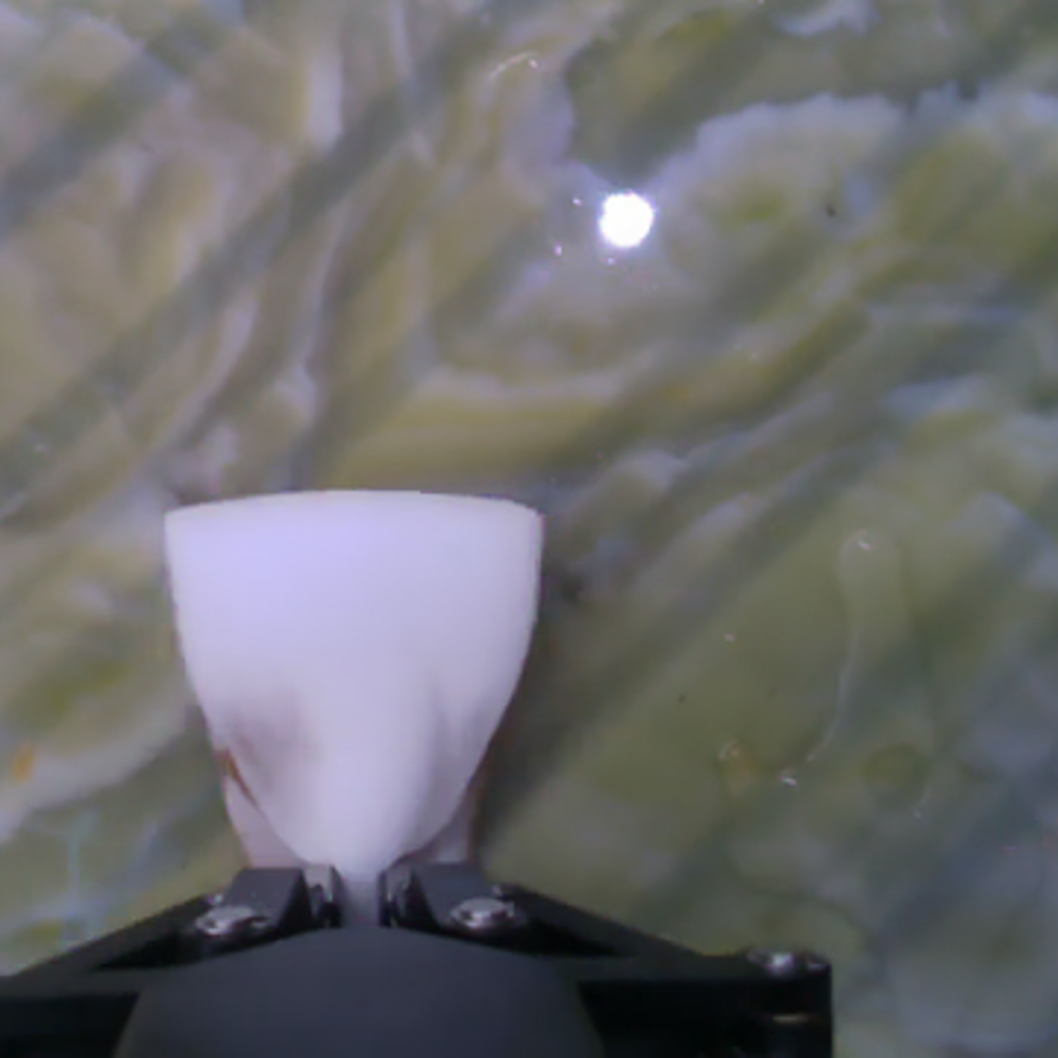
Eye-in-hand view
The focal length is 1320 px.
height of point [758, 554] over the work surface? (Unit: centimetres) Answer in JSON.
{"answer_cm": 0.0}

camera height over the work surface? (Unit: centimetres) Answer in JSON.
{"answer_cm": 27.3}

